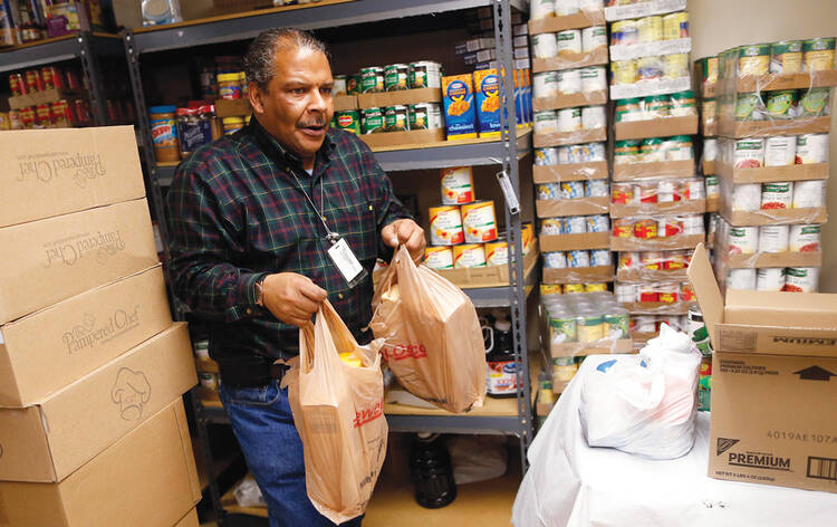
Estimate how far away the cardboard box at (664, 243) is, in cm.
243.8
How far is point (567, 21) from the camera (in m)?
2.36
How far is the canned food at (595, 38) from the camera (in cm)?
236.3
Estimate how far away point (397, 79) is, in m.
2.26
